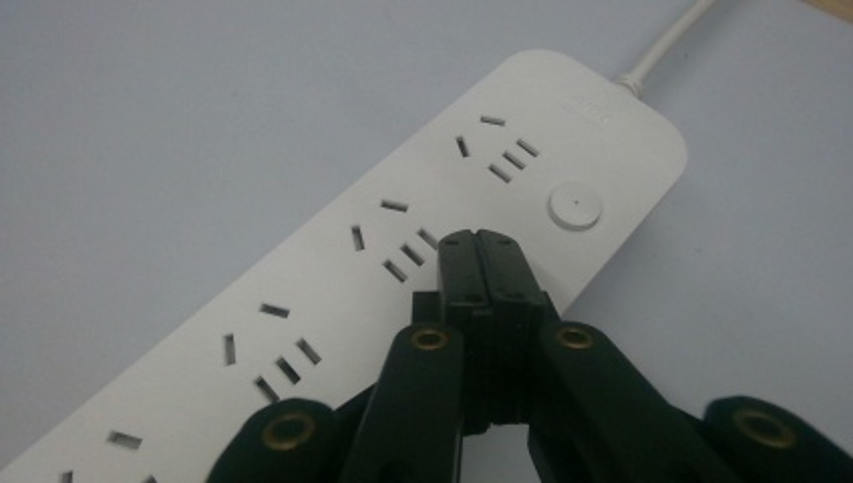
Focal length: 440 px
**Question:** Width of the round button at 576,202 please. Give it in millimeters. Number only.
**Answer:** 14

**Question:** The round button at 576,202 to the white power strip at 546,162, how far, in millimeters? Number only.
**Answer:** 16

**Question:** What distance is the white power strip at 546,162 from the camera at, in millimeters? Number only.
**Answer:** 129

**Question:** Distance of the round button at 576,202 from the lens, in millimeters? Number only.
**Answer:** 122

